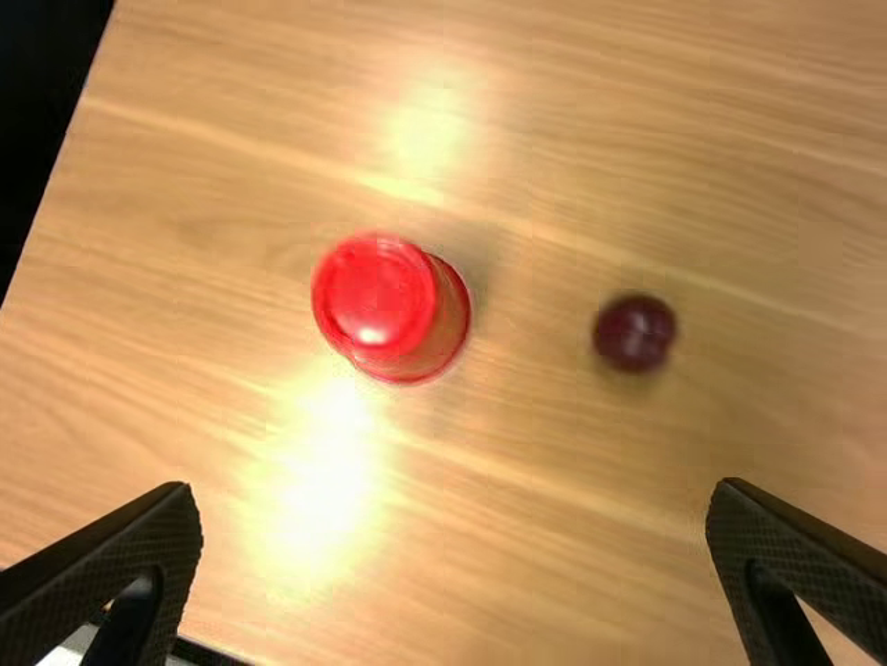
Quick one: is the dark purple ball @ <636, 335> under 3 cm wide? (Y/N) N
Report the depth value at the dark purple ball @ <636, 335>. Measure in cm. 32.1 cm
